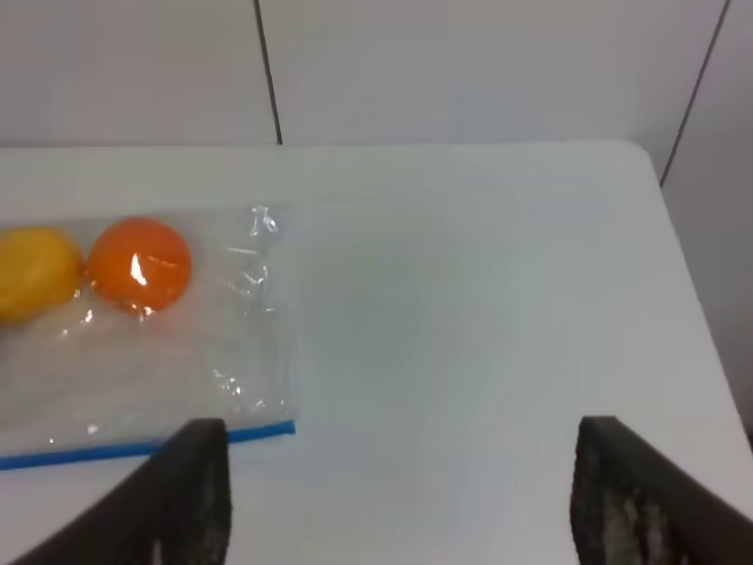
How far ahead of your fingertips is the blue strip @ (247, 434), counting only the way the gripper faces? The blue strip @ (247, 434) is 0.323 metres ahead.
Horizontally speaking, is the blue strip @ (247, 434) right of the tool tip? No.
